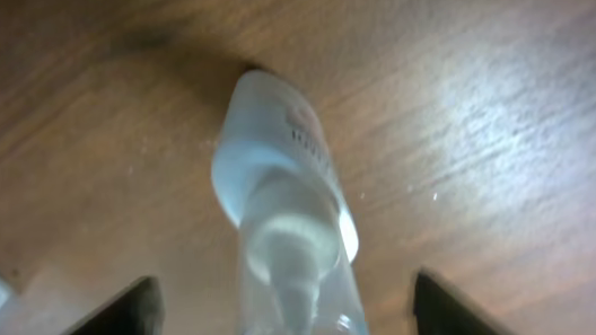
What's the camera's distance to the surface at 166,170 (millimetres)?
211

which of the surface at 93,195 and the surface at 15,310 does the camera see from farther away
surface at 15,310

Of the two, the surface at 358,17 and the surface at 583,138, which is closest to the camera?
surface at 358,17

Next, the distance between the surface at 410,98 and the surface at 89,272. I need it in millimetres.
235

What distance is the surface at 410,98 from the camera at (millimetres)?
202

